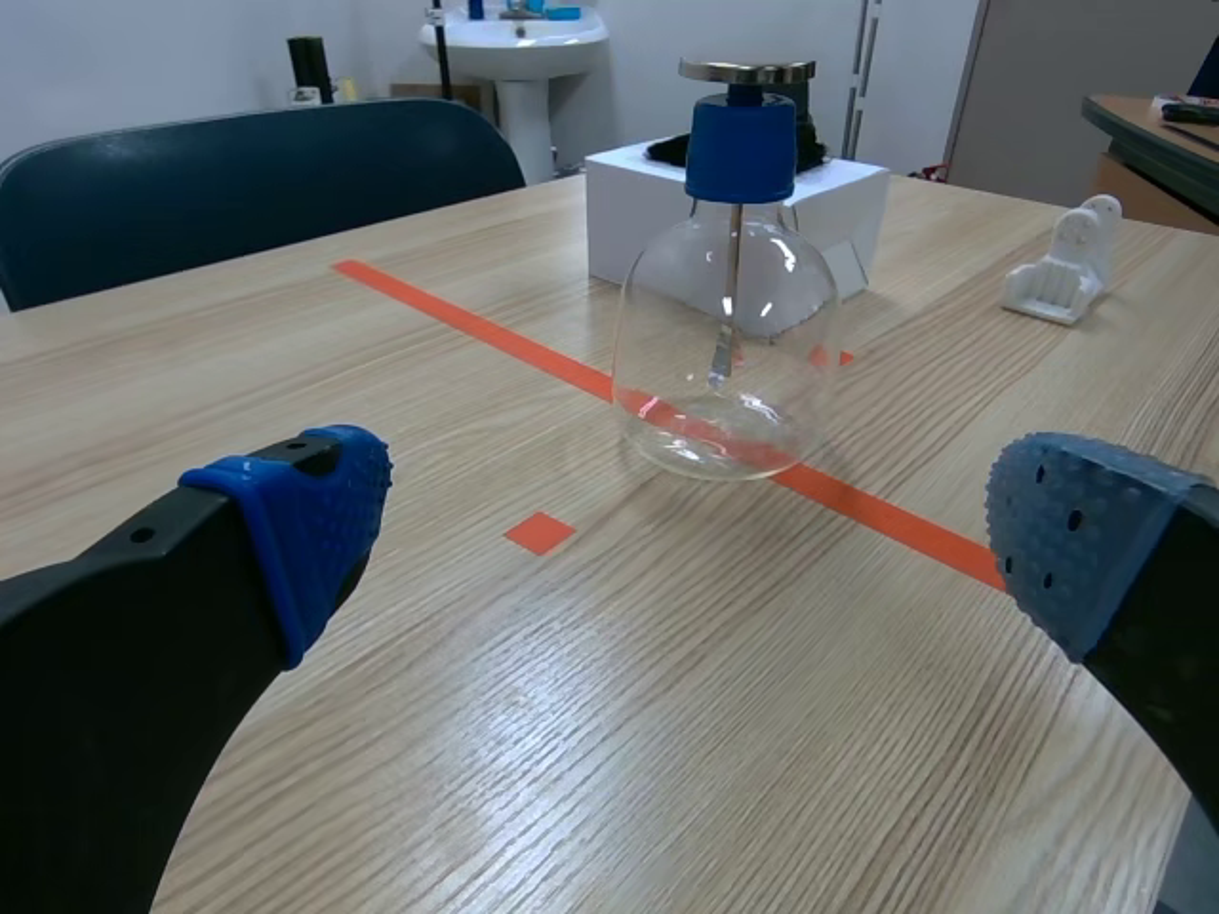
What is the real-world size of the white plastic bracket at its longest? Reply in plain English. Lengthwise, the white plastic bracket comes in at around 0.084 m.
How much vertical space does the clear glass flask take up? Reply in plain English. As it sits, the clear glass flask is 0.102 m tall.
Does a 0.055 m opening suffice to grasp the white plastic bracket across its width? yes
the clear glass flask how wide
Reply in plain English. The true width of the clear glass flask is 0.085 m.
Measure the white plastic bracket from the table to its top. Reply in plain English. As it sits, the white plastic bracket is 0.057 m tall.
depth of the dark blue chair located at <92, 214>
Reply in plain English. The z-distance from the camera to the dark blue chair located at <92, 214> is 0.500 m.
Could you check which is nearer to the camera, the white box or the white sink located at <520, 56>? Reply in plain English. Depth-wise, of the white box and the white sink located at <520, 56>, the nearer is the white box.
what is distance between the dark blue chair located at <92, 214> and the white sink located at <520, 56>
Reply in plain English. In the real scene, the dark blue chair located at <92, 214> and the white sink located at <520, 56> are separated by 1.919 m, point to point.
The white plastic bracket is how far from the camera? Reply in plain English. The white plastic bracket lies at roughly 0.452 m from the camera.
